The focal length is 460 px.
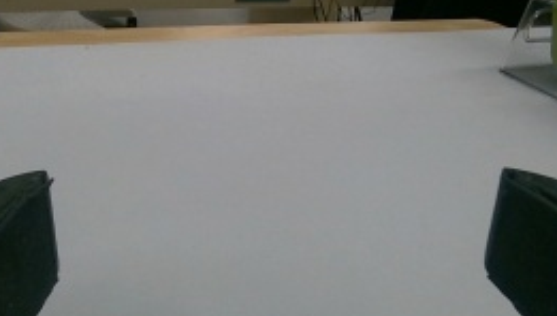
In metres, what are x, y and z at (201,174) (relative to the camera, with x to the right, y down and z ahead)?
(-0.043, 0.009, 0.251)

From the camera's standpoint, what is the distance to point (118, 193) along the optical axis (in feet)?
0.737

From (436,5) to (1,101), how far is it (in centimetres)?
149.5

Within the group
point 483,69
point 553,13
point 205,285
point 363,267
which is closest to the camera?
point 205,285

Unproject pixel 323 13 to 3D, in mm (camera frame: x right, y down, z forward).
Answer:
(157, -526, 1726)

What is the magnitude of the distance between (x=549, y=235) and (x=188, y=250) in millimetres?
149

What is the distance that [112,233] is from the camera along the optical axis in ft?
0.658

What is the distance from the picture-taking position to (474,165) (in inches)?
12.15

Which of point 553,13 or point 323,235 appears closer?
point 323,235

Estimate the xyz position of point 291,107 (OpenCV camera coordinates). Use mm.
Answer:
(8, -36, 338)

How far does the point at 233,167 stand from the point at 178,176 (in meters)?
0.033

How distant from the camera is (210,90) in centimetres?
34.0

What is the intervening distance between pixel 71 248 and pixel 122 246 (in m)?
0.022

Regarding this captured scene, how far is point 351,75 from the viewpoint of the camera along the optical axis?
0.409 m

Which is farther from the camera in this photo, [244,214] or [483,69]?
[483,69]

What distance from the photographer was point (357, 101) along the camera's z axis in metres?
0.365

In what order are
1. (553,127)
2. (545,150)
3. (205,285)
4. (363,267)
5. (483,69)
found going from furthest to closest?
(483,69), (553,127), (545,150), (363,267), (205,285)

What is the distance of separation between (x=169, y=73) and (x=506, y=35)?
0.439 metres

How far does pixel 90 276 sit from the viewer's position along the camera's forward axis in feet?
0.586

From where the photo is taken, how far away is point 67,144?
252 millimetres

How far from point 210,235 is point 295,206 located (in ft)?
0.168

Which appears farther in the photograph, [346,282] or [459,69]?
[459,69]

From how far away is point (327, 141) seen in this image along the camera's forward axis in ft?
0.999
